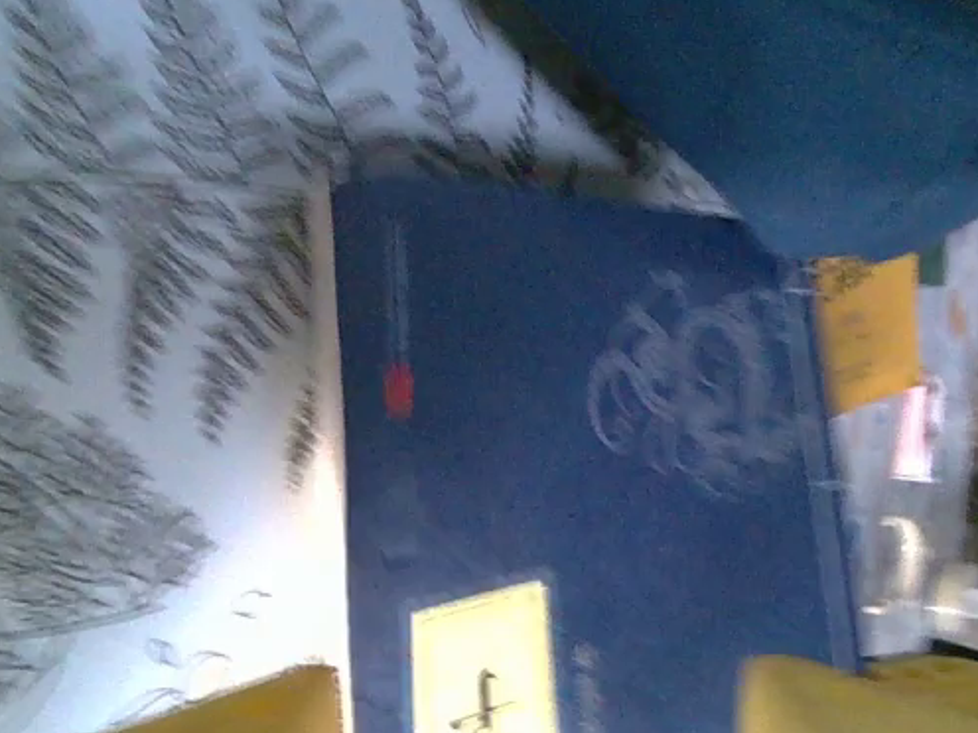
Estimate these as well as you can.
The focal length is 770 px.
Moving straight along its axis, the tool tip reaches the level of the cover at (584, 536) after 2.5 in.
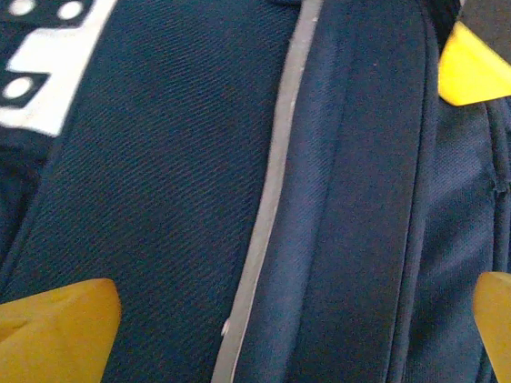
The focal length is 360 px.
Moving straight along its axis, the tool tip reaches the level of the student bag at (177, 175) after 2.0 in.
